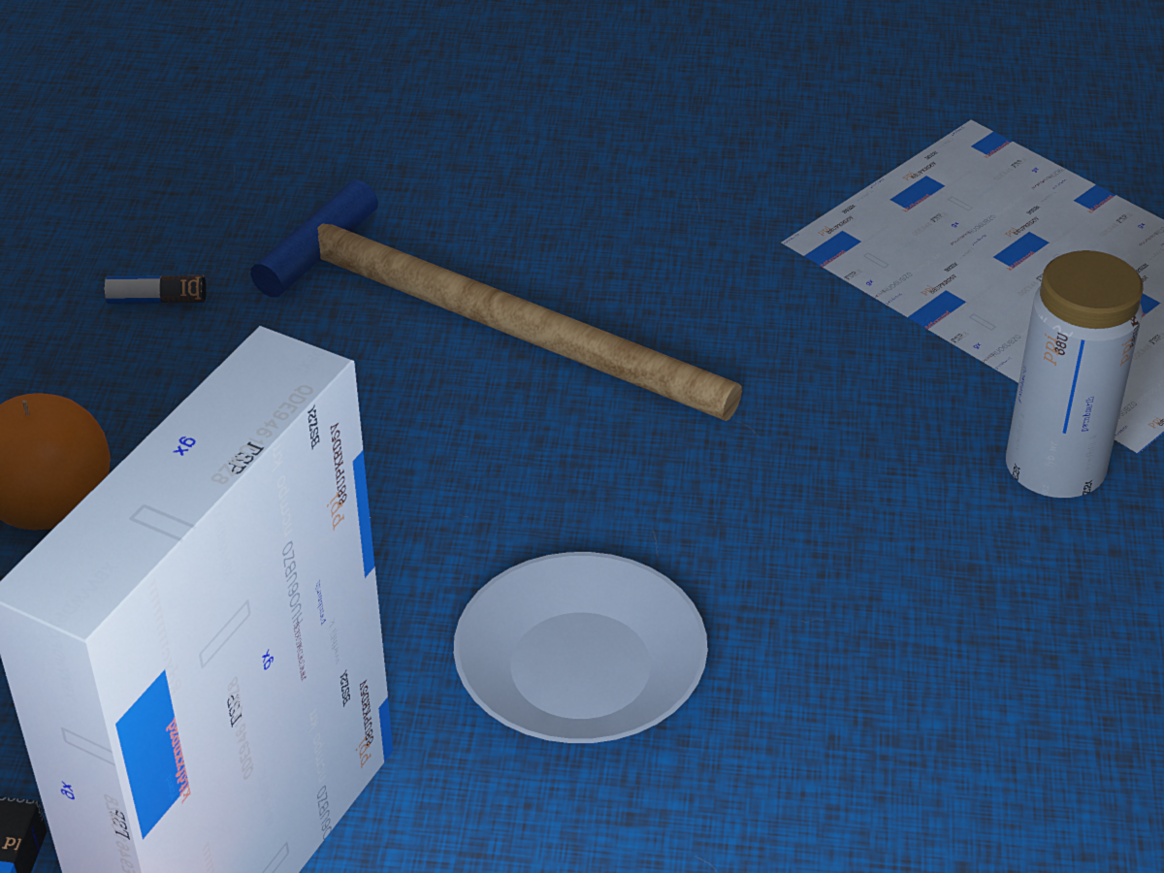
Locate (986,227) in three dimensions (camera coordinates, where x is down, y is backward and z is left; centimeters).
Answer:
(-14.6, -150.9, -28.2)

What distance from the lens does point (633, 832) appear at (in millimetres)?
1133

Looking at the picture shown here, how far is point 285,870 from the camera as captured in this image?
109.9 cm

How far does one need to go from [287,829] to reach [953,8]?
94.0 centimetres

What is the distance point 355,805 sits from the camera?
45.14 inches

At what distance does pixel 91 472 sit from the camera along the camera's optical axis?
1.27 meters

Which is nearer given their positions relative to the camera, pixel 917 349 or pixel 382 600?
pixel 382 600

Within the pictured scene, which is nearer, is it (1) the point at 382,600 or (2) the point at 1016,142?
(1) the point at 382,600

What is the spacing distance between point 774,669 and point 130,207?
1.991ft

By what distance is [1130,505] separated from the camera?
1308 millimetres

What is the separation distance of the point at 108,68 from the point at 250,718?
0.80 metres

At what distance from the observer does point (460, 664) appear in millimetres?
1189

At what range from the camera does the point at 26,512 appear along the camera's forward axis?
1256 mm

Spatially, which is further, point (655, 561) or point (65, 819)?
point (655, 561)

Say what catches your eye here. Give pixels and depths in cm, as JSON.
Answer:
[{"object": "plate", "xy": [580, 647], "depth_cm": 122.2}]

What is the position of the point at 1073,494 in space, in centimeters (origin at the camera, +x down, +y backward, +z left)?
(3.5, -130.3, -29.6)

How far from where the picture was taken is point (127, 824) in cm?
93.9

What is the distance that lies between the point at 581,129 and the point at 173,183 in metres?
0.30
